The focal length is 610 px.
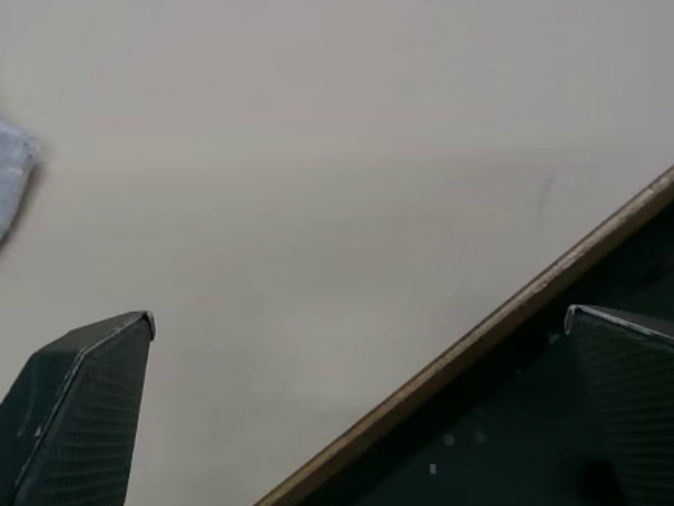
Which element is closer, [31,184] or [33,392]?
[33,392]

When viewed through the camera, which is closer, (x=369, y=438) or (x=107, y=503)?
(x=107, y=503)

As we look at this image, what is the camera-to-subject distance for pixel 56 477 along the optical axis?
0.06 m

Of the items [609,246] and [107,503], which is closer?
[107,503]

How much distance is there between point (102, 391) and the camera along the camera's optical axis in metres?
0.07

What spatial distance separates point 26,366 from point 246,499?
65mm

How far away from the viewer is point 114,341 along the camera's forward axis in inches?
3.17

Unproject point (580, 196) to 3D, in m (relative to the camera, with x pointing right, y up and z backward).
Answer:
(0.054, 0.012, -0.138)

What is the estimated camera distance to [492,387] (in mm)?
162

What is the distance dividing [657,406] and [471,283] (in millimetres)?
58

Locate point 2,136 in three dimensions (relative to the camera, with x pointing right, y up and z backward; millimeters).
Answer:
(-102, 36, -180)

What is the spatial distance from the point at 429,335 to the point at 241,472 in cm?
4.9

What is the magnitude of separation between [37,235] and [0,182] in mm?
22

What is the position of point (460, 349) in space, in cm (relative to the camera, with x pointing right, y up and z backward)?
(2.6, -2.0, -13.0)

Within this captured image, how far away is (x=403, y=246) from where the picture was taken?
0.14 meters

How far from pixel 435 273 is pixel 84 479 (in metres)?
0.09

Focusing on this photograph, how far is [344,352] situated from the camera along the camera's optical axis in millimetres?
132

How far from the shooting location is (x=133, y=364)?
0.09 m

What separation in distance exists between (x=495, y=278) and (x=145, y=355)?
0.08 m

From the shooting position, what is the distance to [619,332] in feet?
0.29

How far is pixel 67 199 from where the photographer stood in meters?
0.17
